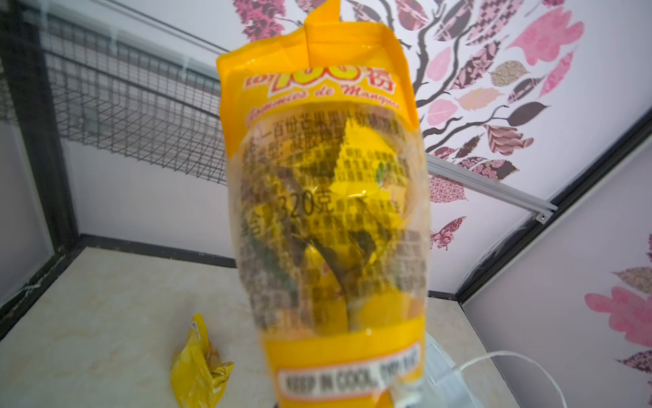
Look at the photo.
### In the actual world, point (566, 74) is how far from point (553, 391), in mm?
759 mm

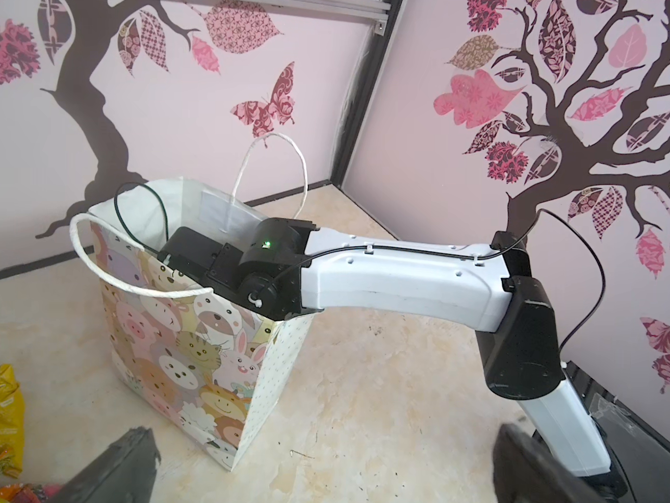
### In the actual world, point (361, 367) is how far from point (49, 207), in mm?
593 mm

